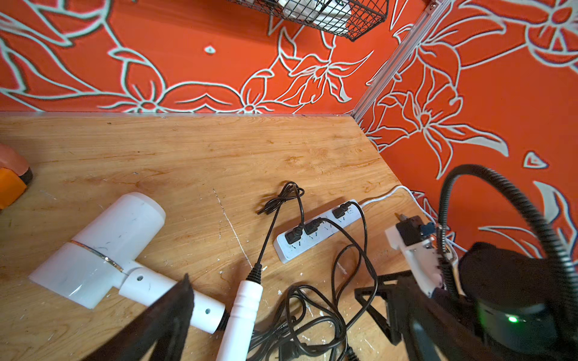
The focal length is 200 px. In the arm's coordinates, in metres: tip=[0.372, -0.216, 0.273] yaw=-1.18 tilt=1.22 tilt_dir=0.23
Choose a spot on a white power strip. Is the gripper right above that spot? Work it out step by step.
White power strip: at (287, 251)
Spot straight below the gripper: (224, 335)
Gap right in the picture ≈ 0.087 m
Gap up in the picture ≈ 0.114 m
Picture right, in the arm's axes = (cos(yaw), sin(yaw)) = (cos(-1.18), sin(-1.18)) = (0.381, -0.925)
Picture up, in the arm's axes = (-sin(yaw), cos(yaw)) = (0.925, 0.381)
Move = gap right · picture right + gap up · picture up = 0.087 · (0.381, -0.925) + 0.114 · (0.925, 0.381) = (0.139, -0.037) m
New position = tip + move = (0.372, -0.216) + (0.139, -0.037) = (0.511, -0.253) m
Distance to move = √(0.139² + (-0.037)²) = 0.144 m
Lined up (within 0.02 m)? 0.144 ≥ 0.02, so no
